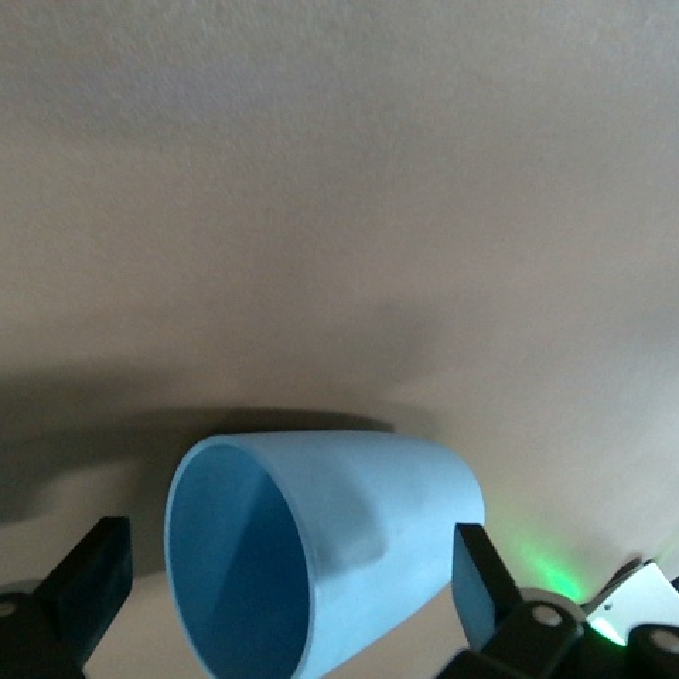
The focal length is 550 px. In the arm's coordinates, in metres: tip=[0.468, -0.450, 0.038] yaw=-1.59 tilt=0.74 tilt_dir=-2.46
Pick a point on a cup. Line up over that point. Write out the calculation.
Cup: at (365, 525)
Going straight down, the gripper lands at: (292, 552)
Error right in the picture ≈ 0.019 m
Error up in the picture ≈ 0.013 m
Picture right, in the arm's axes = (cos(yaw), sin(yaw)) = (cos(-1.59), sin(-1.59)) = (-0.019, -1.000)
Picture up, in the arm's axes = (-sin(yaw), cos(yaw)) = (1.000, -0.019)
Move = error right · picture right + error up · picture up = 0.019 · (-0.019, -1.000) + 0.013 · (1.000, -0.019) = (0.013, -0.019) m
New position = tip + move = (0.468, -0.450) + (0.013, -0.019) = (0.481, -0.469) m
Distance to move = √(0.013² + (-0.019)²) = 0.023 m
Lined up to begin with (within 0.02 m)? 0.023 ≥ 0.02, so no
